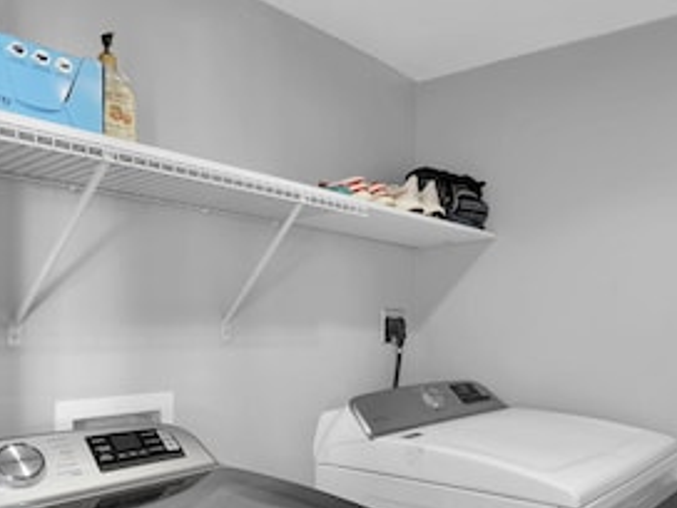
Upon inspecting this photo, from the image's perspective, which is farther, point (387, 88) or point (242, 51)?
point (387, 88)

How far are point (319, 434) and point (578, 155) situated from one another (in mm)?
1322

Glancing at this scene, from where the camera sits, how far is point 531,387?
7.50 ft

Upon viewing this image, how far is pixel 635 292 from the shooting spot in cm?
206

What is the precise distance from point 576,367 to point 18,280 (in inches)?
66.9

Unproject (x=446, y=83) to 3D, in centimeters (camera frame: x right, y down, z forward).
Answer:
(46, -69, 270)

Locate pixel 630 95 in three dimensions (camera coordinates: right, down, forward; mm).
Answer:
(1014, -536, 2171)

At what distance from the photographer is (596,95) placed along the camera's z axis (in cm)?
226

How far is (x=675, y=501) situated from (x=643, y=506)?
31 centimetres

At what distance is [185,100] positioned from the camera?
75.7 inches

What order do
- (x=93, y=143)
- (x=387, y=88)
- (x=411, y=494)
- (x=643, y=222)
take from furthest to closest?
(x=387, y=88)
(x=643, y=222)
(x=411, y=494)
(x=93, y=143)

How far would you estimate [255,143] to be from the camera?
6.87 ft

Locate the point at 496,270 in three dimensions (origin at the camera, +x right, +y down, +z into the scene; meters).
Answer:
(0.62, 0.07, 2.43)

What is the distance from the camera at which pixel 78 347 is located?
5.32 ft

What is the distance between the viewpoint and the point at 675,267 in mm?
1988

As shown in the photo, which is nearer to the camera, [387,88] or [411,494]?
[411,494]

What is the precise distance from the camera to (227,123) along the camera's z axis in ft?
6.63

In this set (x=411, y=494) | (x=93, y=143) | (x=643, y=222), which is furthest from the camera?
(x=643, y=222)

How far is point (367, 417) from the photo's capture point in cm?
183

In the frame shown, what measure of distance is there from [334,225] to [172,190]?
24.9 inches

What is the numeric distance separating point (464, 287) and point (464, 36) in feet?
3.02

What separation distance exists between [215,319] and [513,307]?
1104 millimetres

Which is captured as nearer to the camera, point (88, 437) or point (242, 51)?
point (88, 437)
